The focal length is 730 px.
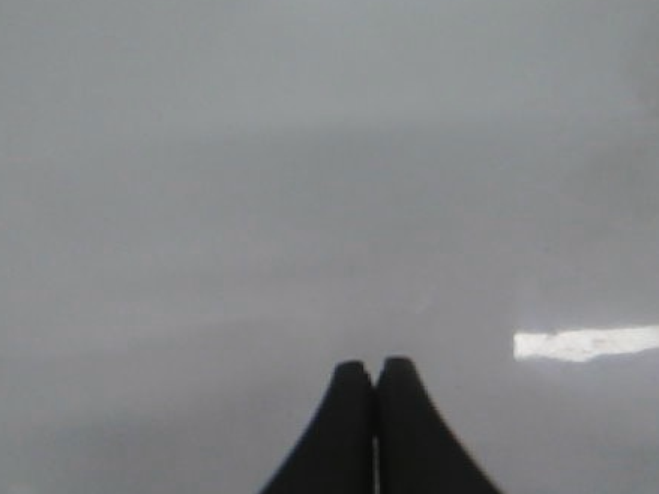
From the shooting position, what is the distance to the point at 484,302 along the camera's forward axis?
17.3 centimetres

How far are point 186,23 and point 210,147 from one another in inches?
1.29

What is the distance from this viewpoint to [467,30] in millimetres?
175

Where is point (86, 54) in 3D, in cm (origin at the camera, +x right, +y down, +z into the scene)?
(-6.2, -4.9, 19.2)

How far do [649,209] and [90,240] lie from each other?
0.447ft

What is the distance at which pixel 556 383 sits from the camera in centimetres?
16.9

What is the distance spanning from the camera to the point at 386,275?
0.18m

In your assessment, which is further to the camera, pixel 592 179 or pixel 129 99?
pixel 129 99

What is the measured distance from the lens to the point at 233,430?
183mm

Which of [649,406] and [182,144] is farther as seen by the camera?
[182,144]

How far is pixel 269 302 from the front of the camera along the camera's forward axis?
182 mm

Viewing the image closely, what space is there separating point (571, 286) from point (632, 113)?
1.69 inches

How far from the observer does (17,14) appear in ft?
0.64

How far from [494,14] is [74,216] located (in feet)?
0.38

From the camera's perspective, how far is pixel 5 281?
19.4 cm

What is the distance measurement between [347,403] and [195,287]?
0.10 m

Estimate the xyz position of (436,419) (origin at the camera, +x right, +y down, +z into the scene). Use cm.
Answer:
(1.3, 2.2, 9.3)

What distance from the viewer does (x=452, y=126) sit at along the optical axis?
17.5 centimetres

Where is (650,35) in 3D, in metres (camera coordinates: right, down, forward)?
(0.075, -0.050, 0.167)

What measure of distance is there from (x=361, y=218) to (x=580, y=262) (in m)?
0.05
